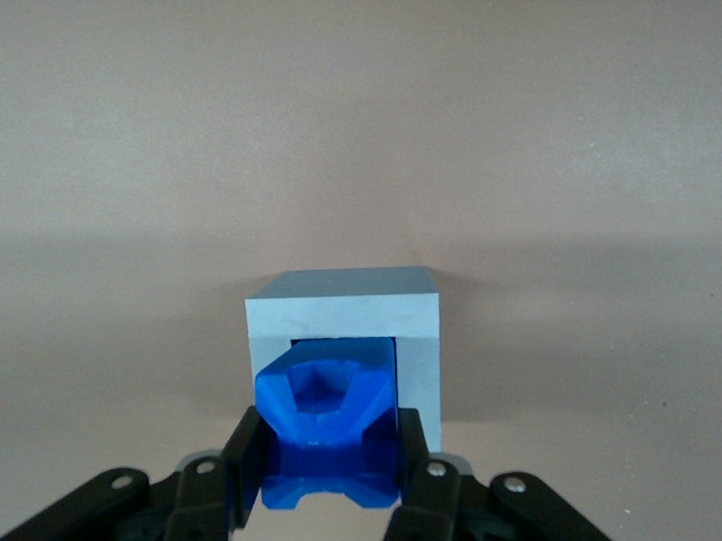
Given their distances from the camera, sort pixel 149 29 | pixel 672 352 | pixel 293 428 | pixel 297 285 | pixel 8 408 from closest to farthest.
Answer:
pixel 293 428 → pixel 297 285 → pixel 149 29 → pixel 672 352 → pixel 8 408

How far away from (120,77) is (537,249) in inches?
10.98

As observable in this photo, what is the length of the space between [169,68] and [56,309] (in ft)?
0.581

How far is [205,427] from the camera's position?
0.989ft

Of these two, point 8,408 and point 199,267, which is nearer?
point 199,267

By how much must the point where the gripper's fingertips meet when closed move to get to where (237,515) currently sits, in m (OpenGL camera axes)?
(-0.024, -0.010, 0.043)

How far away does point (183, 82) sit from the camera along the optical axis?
263 mm

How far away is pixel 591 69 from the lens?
9.94 inches

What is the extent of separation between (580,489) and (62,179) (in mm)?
402

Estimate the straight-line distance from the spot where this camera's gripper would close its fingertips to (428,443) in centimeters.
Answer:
7.8

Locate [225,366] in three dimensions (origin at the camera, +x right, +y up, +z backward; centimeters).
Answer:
(-9.5, -6.5, -29.3)

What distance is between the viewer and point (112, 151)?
27.2cm

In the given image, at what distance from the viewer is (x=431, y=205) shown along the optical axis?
0.884 feet

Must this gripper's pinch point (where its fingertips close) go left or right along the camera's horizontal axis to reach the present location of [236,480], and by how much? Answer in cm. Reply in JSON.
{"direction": "left", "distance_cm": 2.4}

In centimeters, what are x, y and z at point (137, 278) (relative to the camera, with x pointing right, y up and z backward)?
(-15.1, -0.5, -28.5)

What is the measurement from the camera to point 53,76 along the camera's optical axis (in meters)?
0.265

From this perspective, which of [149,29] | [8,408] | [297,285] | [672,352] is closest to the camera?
[297,285]

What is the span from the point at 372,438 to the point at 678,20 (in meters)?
0.286

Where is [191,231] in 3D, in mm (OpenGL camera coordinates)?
(-112, 25, -278)

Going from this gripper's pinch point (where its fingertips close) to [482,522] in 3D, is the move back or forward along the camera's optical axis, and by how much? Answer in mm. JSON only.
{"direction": "back", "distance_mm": 59}

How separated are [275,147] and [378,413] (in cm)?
18.8

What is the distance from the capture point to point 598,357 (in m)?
0.281

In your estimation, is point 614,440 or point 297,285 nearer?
point 297,285

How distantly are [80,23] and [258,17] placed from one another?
0.109 meters

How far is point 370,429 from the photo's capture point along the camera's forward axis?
140 mm

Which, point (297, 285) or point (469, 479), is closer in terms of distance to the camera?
point (469, 479)

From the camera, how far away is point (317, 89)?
0.855 feet
